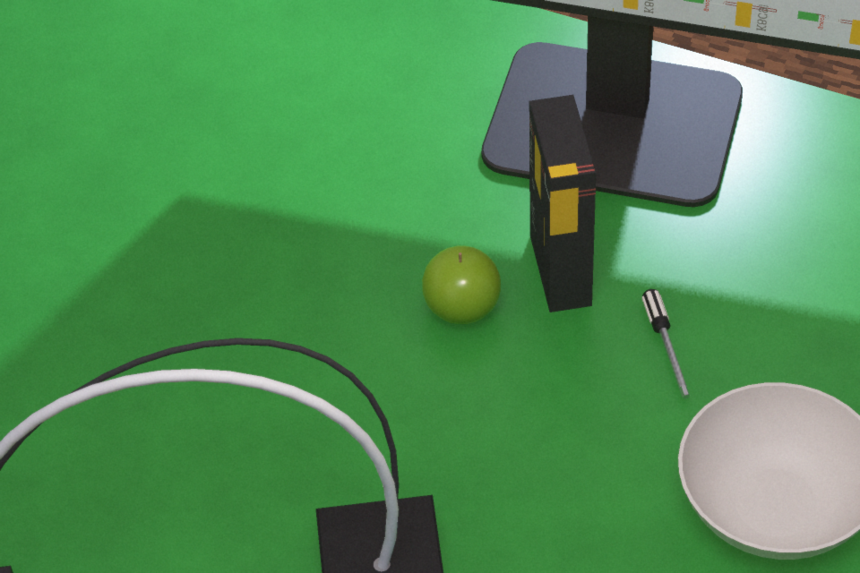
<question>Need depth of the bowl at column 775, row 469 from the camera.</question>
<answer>5.7 ft.</answer>
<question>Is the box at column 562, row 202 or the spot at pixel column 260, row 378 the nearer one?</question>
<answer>The spot at pixel column 260, row 378.</answer>
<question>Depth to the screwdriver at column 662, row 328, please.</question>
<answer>6.0 ft.</answer>
